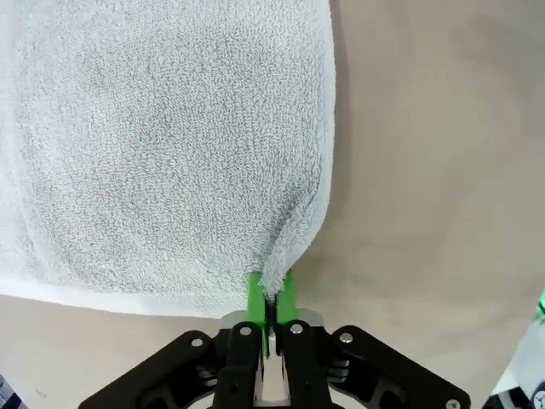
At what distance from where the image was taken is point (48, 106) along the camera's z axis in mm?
128

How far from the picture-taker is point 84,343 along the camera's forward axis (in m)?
0.193

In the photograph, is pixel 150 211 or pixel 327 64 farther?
pixel 150 211

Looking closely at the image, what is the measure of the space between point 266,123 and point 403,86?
0.061m

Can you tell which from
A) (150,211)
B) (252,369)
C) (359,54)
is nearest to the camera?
(252,369)

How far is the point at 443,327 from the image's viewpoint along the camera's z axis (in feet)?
0.532

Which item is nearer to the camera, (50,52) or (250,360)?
(250,360)

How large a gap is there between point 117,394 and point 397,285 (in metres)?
0.139

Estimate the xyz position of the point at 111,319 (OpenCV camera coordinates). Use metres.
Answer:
(-0.107, 0.072, 0.178)

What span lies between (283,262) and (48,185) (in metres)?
0.140

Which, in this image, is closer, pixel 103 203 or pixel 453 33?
pixel 453 33

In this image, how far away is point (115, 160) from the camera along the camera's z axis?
0.138m

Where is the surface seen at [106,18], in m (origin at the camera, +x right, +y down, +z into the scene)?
(-0.078, -0.091, 0.111)

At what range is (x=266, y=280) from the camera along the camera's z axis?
13.8cm

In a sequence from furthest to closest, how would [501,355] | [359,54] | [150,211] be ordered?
[501,355], [150,211], [359,54]

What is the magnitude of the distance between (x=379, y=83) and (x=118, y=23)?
0.396ft

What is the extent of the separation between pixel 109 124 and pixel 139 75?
0.029 metres

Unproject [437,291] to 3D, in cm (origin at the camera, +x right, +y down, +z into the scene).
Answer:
(9.2, 4.6, 15.3)

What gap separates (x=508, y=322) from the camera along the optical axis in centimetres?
15.9

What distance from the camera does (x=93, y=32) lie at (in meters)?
0.114

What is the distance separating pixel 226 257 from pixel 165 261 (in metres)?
0.034

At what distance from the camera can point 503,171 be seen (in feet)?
0.409

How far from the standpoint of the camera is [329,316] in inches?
6.38
